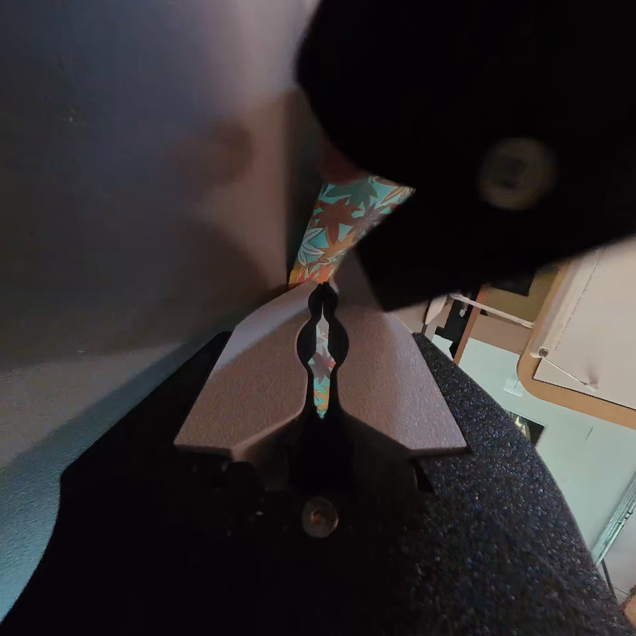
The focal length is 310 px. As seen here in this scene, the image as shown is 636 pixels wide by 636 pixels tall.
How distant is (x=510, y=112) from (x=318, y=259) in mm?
99

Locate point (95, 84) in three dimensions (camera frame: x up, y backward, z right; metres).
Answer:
(0.043, -0.055, -0.041)

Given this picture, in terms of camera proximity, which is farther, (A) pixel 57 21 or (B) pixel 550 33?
(A) pixel 57 21

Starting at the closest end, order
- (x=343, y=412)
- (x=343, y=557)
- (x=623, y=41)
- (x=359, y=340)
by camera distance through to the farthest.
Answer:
(x=623, y=41) → (x=343, y=557) → (x=343, y=412) → (x=359, y=340)

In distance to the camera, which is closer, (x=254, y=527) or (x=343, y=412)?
(x=254, y=527)

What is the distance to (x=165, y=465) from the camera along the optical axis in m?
0.06

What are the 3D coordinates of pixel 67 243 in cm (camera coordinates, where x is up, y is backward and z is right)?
(1.5, -6.2, -4.9)

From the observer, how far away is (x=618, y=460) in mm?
3747

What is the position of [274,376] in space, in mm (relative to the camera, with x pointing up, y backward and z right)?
(-15, -82, -11)

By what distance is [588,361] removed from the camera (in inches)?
16.66

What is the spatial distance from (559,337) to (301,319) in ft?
1.54

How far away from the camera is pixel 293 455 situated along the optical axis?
8.5 centimetres

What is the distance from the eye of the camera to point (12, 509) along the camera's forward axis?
0.07 meters

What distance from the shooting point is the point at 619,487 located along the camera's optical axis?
3777 mm

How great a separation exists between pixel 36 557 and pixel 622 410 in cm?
61.2

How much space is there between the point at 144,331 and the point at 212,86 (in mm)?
64

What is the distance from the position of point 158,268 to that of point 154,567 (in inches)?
2.40

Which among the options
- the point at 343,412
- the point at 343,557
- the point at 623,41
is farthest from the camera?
the point at 343,412

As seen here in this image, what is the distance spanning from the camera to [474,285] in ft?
0.13

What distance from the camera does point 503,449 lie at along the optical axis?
0.213 feet

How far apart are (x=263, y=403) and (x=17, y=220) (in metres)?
0.06

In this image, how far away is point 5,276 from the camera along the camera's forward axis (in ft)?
0.18

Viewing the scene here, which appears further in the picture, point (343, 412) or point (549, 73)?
point (343, 412)
